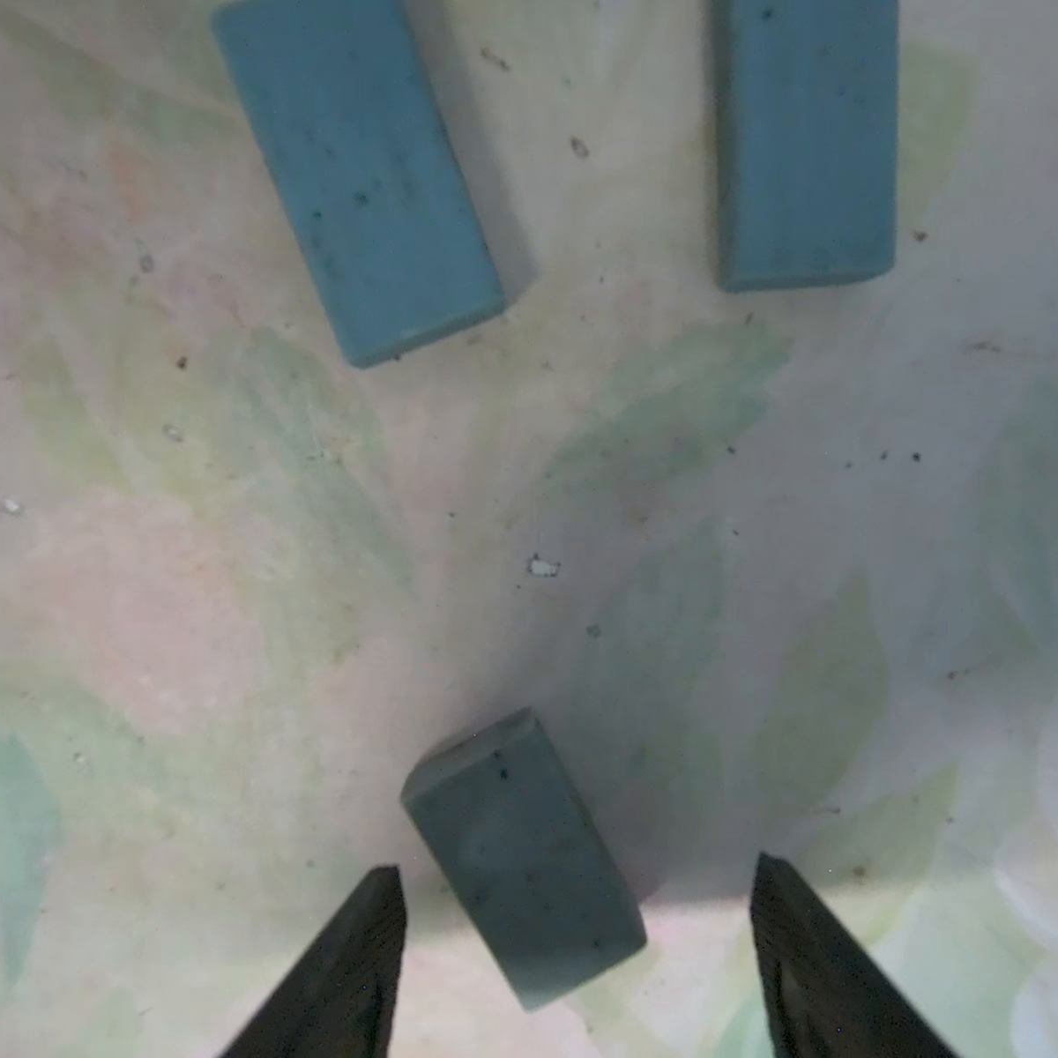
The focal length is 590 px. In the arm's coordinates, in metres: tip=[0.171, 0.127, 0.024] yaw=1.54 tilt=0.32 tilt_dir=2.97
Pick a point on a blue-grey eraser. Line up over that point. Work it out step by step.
Blue-grey eraser: pixel (520, 858)
Going straight down, the gripper lands at: (565, 871)
Error right in the picture ≈ -0.007 m
Error up in the picture ≈ 0.003 m
Picture right, in the arm's axes = (cos(yaw), sin(yaw)) = (cos(1.54), sin(1.54)) = (0.031, 1.000)
Picture up, in the arm's axes = (-sin(yaw), cos(yaw)) = (-1.000, 0.031)
Move = error right × picture right + error up × picture up = -0.007 × (0.031, 1.000) + 0.003 × (-1.000, 0.031) = (-0.003, -0.007) m
Target = tip + move = (0.171, 0.127) + (-0.003, -0.007) = (0.168, 0.120) m
Length of the move = √((-0.003)² + (-0.007)²) = 0.008 m
Lined up before moving (within 0.02 m)? 0.008 < 0.02, so yes
